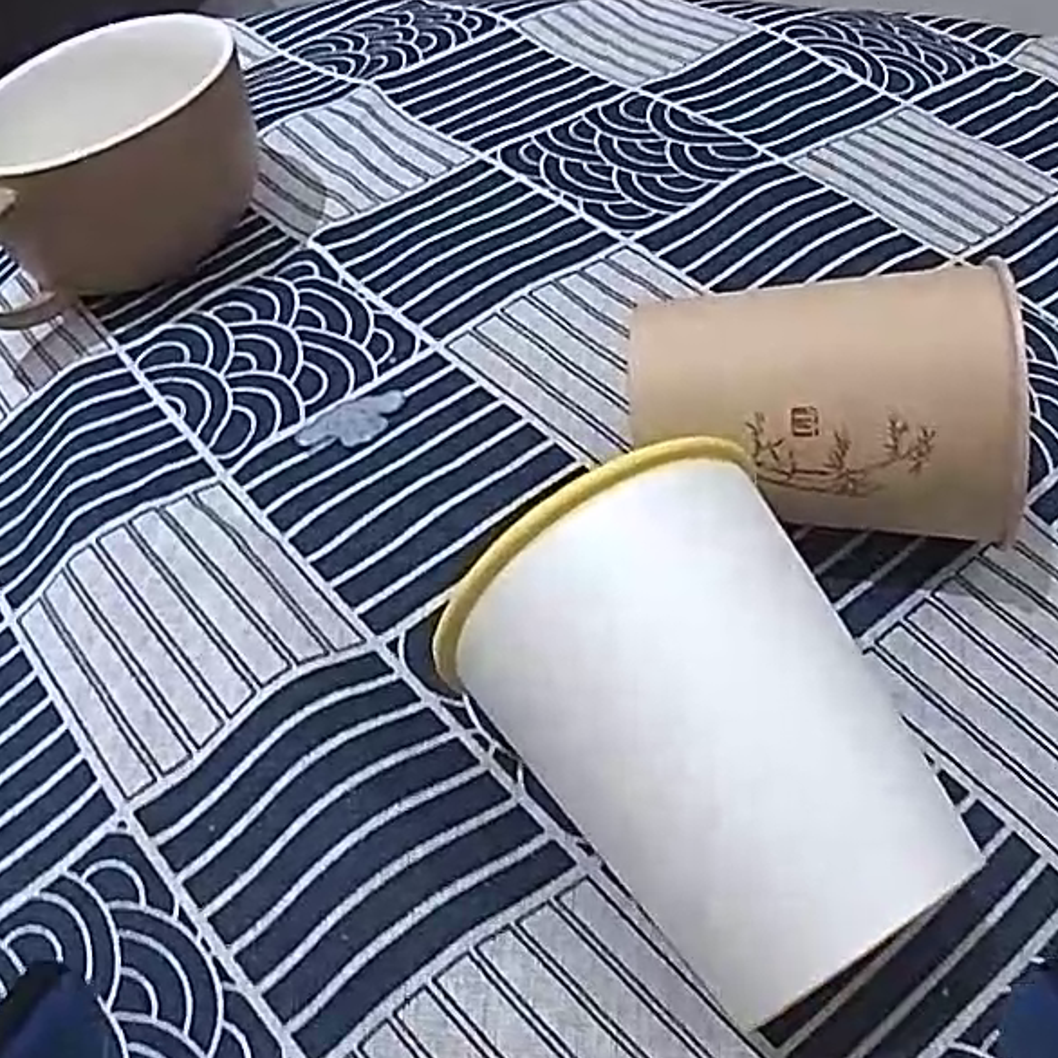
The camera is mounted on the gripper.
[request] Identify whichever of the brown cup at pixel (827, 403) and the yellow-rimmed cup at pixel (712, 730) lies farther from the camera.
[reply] The brown cup
